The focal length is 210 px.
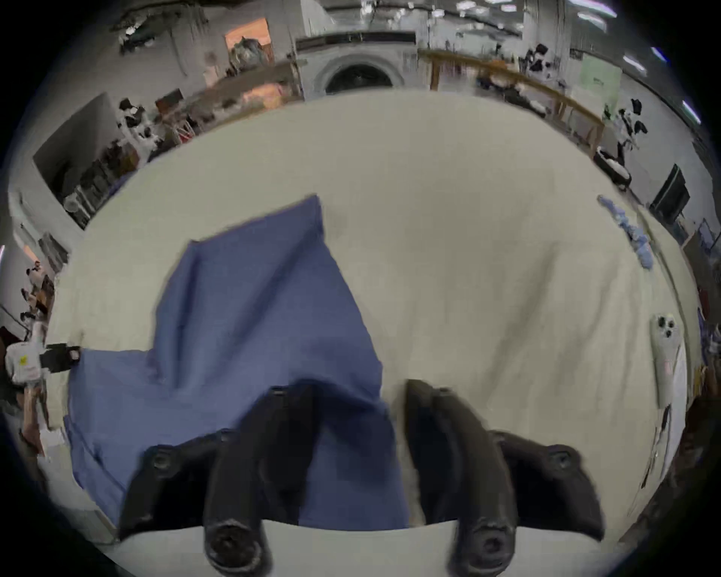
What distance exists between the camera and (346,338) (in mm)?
170

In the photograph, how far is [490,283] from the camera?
0.14 metres

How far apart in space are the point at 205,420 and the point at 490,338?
0.835ft

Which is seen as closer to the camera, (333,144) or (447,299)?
(447,299)

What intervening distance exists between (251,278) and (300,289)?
0.06 metres

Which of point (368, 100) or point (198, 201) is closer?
point (198, 201)

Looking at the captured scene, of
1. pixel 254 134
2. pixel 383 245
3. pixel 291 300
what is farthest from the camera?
pixel 254 134

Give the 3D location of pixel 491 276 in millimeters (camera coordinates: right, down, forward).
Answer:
(102, -9, 146)

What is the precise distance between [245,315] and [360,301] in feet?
0.38

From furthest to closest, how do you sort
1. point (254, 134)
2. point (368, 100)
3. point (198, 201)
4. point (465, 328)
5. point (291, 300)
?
point (368, 100)
point (254, 134)
point (198, 201)
point (291, 300)
point (465, 328)

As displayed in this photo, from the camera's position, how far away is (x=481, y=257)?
0.507 feet

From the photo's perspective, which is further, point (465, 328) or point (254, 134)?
point (254, 134)

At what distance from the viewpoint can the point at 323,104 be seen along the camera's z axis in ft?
1.36

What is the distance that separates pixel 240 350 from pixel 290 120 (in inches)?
18.66

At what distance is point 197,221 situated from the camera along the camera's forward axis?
0.21 m

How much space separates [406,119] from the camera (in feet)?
1.01

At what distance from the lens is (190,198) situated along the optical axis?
24.9cm

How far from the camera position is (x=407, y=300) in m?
0.14

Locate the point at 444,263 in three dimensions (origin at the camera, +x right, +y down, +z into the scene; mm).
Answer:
(64, -19, 155)

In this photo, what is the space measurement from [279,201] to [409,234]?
143 millimetres

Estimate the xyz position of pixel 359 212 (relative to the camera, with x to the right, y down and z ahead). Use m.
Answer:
(-0.001, -0.069, 0.187)

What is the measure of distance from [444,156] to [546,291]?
0.21 m

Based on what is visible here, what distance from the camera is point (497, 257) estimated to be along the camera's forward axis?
0.502ft
